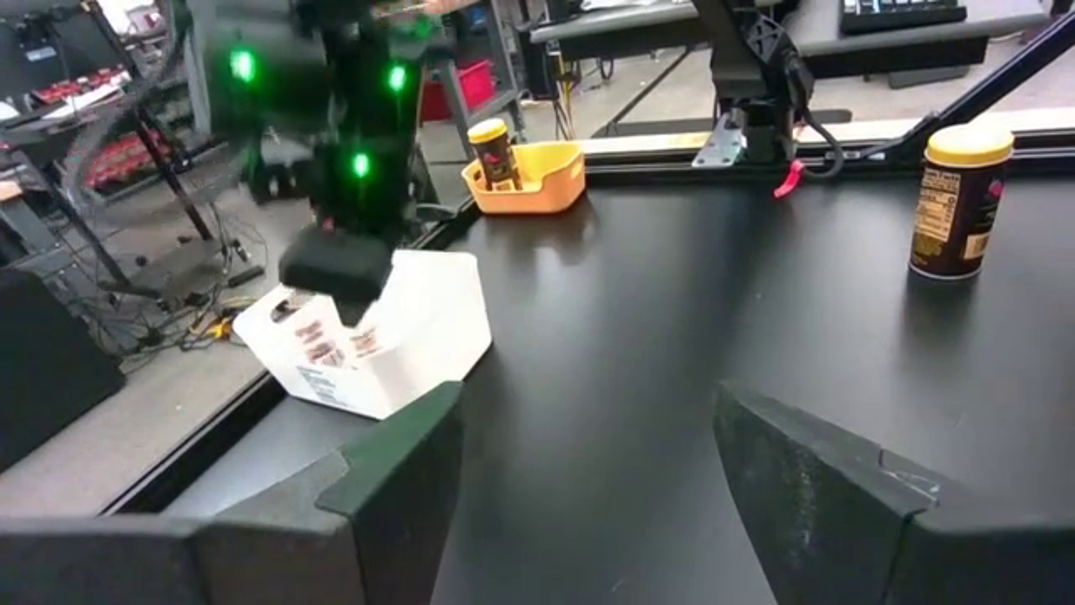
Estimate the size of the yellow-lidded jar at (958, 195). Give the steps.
True span ≈ 11.4 cm
Edges: (939, 277), (975, 125)
Span in the image = √((975 − 939)² + (277 − 125)²) = 156 px
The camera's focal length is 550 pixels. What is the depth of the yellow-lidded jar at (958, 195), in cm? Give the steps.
Depth = focal length × true span ÷ span in the image = 550 × 11.4 ÷ 156 = 40.2 cm
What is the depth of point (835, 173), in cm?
60.2
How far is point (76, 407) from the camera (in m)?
2.173
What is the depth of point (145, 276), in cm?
302.3
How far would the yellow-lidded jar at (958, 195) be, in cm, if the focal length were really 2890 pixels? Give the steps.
Depth = focal length × true span ÷ span in the image = 2890 × 11.4 ÷ 156 = 211.2 cm
